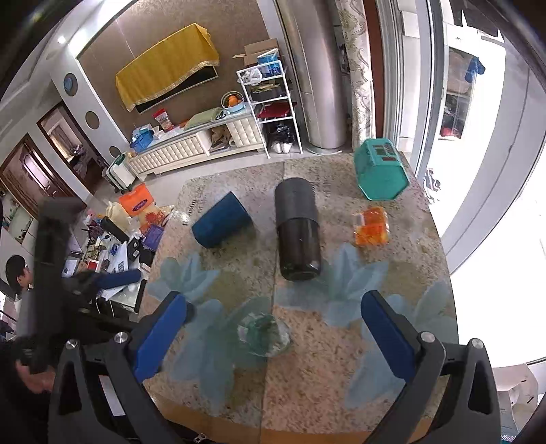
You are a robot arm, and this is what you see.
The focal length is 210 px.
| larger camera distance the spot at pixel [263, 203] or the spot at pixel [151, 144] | spot at pixel [151, 144] |
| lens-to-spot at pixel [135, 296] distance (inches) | 31 |
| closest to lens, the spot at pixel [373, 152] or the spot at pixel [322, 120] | spot at pixel [373, 152] |
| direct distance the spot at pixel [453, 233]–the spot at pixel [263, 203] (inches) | 30 |
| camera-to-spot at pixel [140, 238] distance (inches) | 37 |
